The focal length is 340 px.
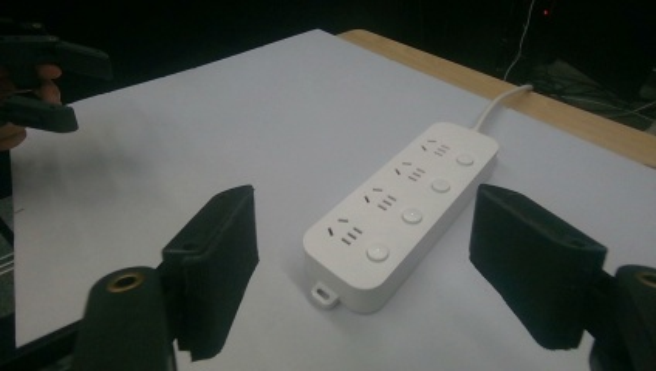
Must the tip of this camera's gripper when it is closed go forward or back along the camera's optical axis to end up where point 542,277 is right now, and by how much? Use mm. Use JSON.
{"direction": "back", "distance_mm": 38}

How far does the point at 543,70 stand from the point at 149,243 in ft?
6.991

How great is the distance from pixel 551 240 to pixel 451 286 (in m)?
0.182

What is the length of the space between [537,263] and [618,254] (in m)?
0.248

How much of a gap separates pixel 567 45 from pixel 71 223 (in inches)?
81.92

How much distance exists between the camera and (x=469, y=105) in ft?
1.349

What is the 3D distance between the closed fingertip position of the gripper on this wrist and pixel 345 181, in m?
0.211

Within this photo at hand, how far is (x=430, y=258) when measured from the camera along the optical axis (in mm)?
256

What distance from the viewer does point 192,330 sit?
6.9cm

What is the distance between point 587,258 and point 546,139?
346 mm

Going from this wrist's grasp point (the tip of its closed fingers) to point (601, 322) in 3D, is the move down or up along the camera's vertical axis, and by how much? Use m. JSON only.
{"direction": "down", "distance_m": 0.021}

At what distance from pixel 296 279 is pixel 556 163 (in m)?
0.276

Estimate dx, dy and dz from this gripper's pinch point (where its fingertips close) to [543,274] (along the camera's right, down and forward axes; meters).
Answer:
(0.039, 0.013, -0.039)

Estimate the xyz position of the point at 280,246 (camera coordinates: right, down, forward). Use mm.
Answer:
(-37, 49, 271)

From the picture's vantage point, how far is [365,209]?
0.833ft

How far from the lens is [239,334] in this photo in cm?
22.0

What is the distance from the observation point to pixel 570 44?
1633mm

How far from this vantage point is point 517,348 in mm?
206

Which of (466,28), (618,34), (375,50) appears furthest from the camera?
(466,28)

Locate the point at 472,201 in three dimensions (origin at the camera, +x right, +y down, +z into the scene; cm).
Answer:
(12.8, 1.5, 29.6)

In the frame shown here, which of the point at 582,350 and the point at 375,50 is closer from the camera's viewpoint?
the point at 582,350

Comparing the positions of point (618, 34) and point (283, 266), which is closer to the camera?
point (283, 266)

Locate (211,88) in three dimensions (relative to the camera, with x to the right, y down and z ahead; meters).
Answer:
(-0.167, -0.138, 0.482)

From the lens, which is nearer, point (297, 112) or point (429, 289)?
point (429, 289)

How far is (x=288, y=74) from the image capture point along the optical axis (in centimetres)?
50.2

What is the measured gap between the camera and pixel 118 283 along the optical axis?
62 mm

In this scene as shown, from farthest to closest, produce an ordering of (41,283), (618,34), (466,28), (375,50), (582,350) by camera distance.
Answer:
(466,28), (618,34), (375,50), (41,283), (582,350)
